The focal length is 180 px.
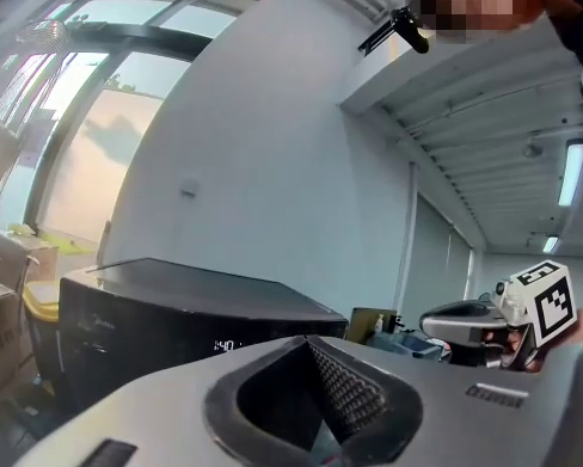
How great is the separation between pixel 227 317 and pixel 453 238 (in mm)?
4230

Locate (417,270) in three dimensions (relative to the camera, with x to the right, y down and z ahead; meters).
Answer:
(1.757, 0.498, 2.148)

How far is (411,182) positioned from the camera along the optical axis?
6.119 ft

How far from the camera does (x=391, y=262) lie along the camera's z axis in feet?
5.39

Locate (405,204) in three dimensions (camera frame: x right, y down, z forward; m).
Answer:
(1.267, -0.339, 1.794)

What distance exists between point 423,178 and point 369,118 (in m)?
1.16

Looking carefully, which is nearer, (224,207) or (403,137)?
(224,207)

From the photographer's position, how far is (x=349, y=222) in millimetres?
1410

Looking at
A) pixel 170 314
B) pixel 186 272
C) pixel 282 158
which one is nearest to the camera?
pixel 170 314

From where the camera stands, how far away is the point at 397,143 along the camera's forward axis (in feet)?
5.56

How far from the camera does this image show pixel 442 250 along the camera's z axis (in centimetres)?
257.8

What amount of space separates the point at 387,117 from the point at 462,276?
4.16 metres

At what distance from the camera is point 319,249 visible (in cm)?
128.0

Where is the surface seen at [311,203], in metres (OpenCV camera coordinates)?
(0.138, -0.213, 1.265)

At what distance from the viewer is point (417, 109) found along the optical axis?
139.9 centimetres

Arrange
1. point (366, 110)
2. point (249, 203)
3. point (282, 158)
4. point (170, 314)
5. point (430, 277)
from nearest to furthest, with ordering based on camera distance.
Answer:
point (170, 314) → point (249, 203) → point (282, 158) → point (366, 110) → point (430, 277)

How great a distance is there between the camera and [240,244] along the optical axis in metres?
1.05

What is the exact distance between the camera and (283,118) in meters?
1.20

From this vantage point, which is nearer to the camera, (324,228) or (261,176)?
(261,176)

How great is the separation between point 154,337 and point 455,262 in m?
4.58

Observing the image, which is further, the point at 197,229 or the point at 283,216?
the point at 283,216

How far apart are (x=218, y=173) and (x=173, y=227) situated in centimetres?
39.4

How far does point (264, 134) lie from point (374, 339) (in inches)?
72.91
